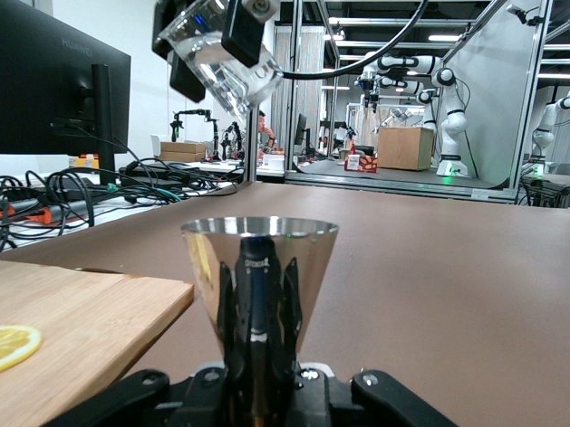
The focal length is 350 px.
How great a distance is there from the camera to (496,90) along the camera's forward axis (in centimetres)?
213.3

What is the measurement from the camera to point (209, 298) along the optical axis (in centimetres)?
10.7

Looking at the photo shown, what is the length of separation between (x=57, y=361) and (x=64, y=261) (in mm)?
255

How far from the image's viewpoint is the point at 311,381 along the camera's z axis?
0.11 meters

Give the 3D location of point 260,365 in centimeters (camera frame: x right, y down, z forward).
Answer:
(-0.7, 4.4, 10.1)

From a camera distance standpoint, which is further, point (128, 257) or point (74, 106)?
point (74, 106)

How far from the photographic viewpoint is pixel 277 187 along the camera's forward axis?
1.29 meters

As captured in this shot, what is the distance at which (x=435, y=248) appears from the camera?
0.60 meters

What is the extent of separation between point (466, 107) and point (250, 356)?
8.630 ft

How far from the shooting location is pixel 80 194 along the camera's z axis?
711 mm

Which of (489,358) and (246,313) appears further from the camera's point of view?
(489,358)

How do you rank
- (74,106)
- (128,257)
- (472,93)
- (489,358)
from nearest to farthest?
(489,358), (128,257), (74,106), (472,93)

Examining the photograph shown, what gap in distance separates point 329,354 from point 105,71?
0.92m

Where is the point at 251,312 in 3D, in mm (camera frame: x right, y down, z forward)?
(-10, 28, 100)

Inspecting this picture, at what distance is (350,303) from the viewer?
0.37 meters

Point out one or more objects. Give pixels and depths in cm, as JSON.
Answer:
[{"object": "steel jigger", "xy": [259, 276], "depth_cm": 9.8}]

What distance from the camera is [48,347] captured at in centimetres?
23.7

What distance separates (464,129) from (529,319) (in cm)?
225.4
